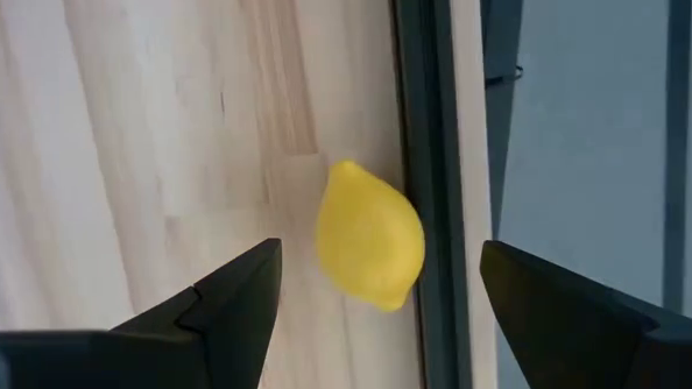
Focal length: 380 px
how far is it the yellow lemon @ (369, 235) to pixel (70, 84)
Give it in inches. Close to 5.6 inches.
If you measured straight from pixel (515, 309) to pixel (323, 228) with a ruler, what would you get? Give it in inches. About 3.3 inches.
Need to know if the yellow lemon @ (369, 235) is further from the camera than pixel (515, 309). yes
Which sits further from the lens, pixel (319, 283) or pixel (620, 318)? Pixel (319, 283) sits farther back.
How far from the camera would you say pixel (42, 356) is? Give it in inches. It's 1.4 inches away.
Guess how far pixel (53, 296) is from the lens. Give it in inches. 6.7 inches or so.
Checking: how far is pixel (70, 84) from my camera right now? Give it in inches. The depth is 6.3 inches.
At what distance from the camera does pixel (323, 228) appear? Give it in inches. Estimated at 6.2 inches.
